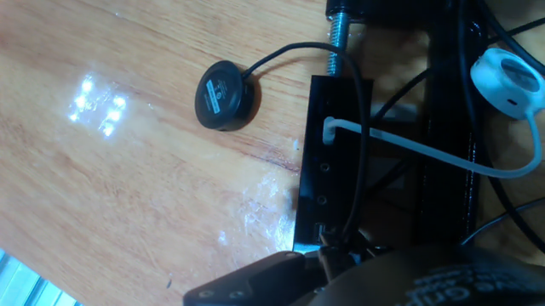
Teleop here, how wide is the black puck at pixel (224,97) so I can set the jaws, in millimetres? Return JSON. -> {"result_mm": 53}
